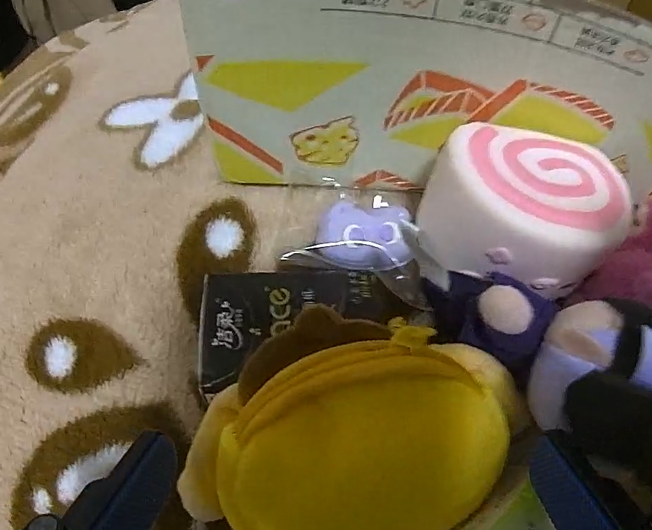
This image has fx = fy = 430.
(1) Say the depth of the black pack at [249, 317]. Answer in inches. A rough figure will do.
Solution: 6 in.
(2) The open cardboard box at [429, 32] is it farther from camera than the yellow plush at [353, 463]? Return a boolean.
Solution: True
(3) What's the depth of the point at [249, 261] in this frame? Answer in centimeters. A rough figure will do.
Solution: 18 cm.
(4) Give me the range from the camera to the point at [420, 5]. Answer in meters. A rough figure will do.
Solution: 0.11 m.
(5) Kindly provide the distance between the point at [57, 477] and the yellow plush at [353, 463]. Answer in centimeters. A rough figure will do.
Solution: 13 cm.
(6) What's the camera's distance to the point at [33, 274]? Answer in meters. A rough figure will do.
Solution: 0.18 m.
